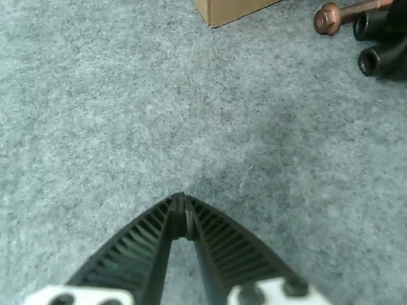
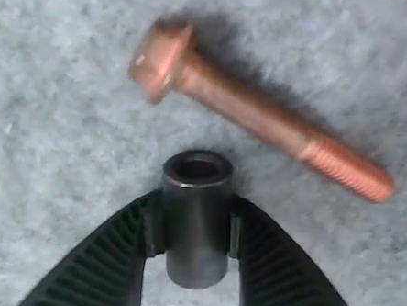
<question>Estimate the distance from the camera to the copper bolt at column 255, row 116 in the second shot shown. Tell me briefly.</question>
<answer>It's about 3.6in away.</answer>
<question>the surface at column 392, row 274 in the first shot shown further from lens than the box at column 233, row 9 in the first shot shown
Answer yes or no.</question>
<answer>No</answer>
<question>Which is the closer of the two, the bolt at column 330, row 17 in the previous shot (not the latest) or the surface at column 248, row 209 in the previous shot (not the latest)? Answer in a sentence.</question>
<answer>Pretty sure it's the surface at column 248, row 209 in the previous shot (not the latest).</answer>
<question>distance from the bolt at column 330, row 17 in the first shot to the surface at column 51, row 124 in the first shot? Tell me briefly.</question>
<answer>Looks like 7.8in.</answer>
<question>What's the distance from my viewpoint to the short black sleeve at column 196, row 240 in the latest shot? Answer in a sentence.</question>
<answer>The camera is 4.2in from the short black sleeve at column 196, row 240 in the latest shot.</answer>
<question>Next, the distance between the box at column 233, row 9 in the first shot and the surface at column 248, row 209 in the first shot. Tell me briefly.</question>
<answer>approx 5.6in</answer>
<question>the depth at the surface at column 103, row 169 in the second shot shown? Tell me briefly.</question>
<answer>Somewhere near 4.5in.</answer>
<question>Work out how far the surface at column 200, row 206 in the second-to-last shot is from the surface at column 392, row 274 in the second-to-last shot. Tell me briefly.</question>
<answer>It's about 4.3in.</answer>
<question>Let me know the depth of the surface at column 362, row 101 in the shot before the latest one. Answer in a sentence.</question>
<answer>The surface at column 362, row 101 in the shot before the latest one sits about 7.3in away.</answer>
